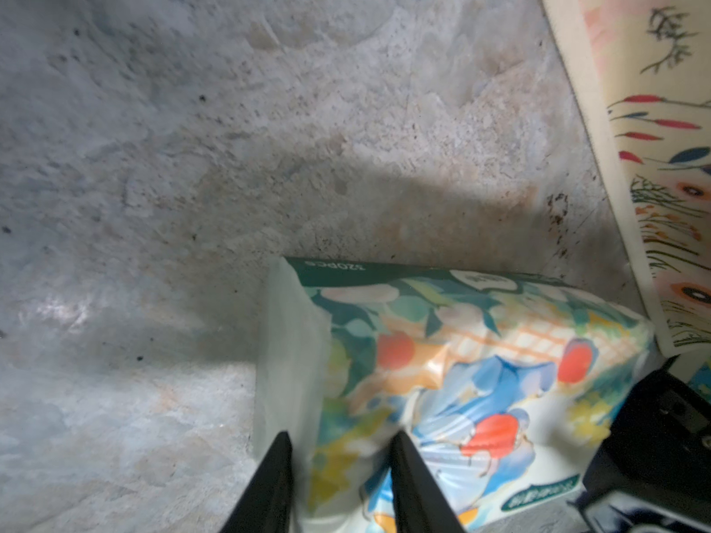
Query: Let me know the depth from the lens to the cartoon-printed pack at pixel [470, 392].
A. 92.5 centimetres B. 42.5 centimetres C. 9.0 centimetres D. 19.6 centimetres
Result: C.
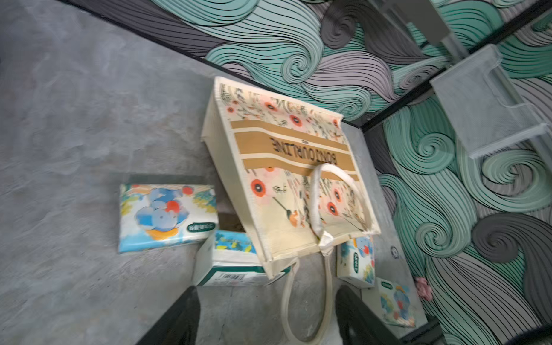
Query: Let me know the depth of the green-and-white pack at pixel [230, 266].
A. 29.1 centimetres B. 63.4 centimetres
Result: A.
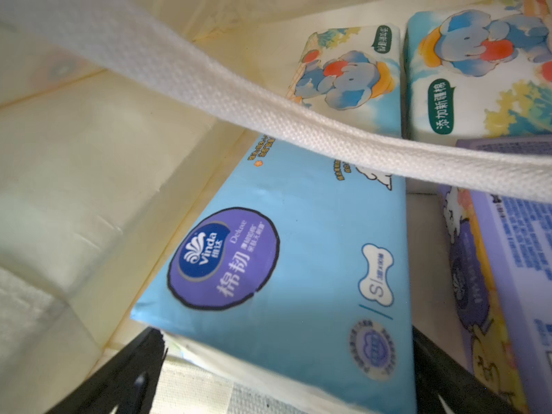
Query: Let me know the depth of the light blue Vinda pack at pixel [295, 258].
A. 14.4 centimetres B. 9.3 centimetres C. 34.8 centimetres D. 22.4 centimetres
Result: B.
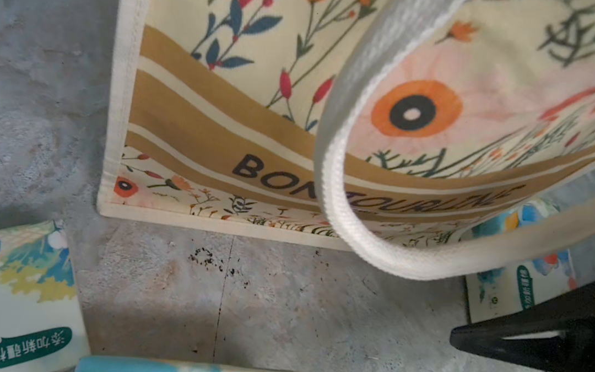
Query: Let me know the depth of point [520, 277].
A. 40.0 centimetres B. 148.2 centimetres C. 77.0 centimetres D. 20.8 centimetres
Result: A.
